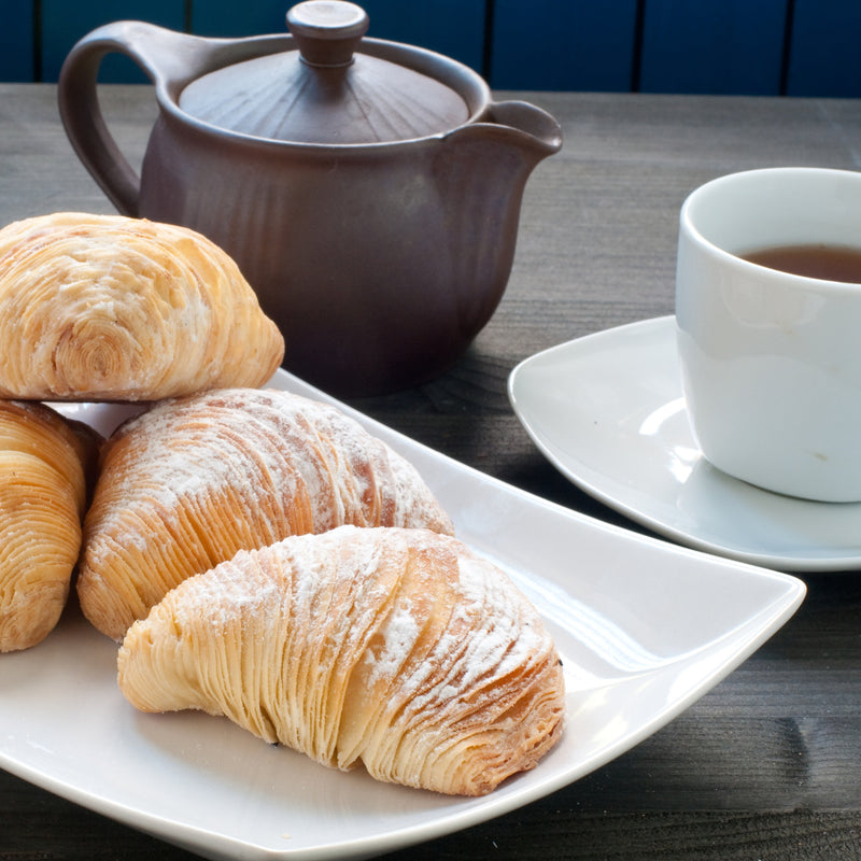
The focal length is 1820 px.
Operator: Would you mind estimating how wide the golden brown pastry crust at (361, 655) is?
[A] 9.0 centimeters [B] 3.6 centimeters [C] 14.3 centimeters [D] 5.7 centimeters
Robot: D
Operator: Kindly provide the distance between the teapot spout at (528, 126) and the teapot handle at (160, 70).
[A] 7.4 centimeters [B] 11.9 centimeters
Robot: B
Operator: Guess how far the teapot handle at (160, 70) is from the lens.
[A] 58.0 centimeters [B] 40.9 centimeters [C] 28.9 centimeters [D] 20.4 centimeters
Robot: A
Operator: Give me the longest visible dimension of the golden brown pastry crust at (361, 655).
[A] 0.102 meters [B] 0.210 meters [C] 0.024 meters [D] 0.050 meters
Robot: A
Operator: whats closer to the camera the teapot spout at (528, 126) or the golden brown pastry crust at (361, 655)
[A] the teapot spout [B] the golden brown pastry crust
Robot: B
